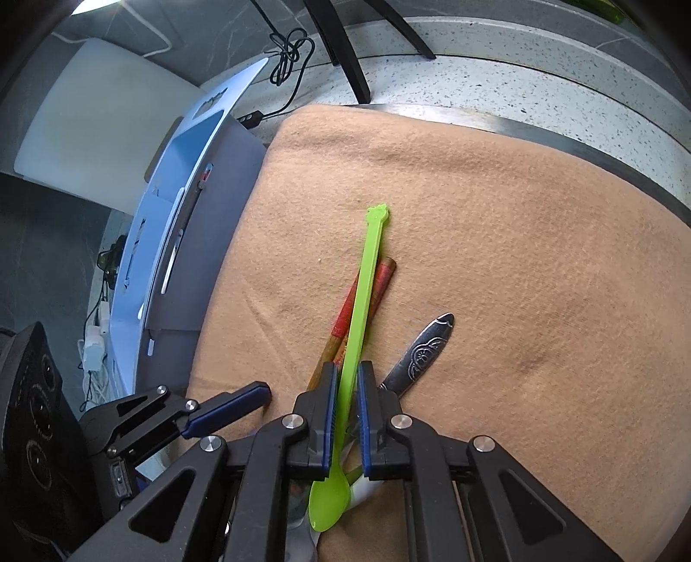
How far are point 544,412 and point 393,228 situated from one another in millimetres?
118

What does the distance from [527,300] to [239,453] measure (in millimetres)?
127

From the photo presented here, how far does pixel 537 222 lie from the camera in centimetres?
10.0

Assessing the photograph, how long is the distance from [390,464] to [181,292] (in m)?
0.192

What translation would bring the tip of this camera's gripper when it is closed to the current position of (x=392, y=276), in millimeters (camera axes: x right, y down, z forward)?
(21, -49, 2)

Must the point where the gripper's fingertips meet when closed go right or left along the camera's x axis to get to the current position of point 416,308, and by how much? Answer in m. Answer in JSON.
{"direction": "right", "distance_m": 0.032}

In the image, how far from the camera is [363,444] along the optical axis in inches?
2.86

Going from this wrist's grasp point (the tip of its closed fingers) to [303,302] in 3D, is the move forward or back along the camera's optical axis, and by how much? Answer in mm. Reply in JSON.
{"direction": "forward", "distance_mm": 23}

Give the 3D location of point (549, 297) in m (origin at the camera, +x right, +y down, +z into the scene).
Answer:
(0.091, -0.001, 0.095)

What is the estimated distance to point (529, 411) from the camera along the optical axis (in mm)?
92

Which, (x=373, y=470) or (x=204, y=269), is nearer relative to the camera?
(x=373, y=470)

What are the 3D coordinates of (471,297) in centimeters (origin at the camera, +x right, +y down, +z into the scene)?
(5.7, -0.1, 11.3)

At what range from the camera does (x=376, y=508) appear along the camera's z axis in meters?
0.116

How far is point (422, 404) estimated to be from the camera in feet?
0.382

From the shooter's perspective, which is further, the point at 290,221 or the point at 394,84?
the point at 394,84

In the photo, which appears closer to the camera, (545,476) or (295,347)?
(545,476)

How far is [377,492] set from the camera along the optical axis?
11.7cm

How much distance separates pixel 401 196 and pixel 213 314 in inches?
6.20

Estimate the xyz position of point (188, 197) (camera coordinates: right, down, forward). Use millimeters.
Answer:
(-113, -74, 156)

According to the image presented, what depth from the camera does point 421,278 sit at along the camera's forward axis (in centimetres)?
12.5

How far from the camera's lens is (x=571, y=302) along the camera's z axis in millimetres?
89

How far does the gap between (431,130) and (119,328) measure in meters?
0.390

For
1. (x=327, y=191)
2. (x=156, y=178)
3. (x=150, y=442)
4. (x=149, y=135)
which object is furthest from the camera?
(x=149, y=135)

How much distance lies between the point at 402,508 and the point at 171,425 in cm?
13.6

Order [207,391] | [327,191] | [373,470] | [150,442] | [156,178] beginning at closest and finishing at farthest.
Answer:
[373,470]
[150,442]
[327,191]
[207,391]
[156,178]

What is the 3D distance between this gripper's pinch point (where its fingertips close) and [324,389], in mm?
31

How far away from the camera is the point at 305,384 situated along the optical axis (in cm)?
14.5
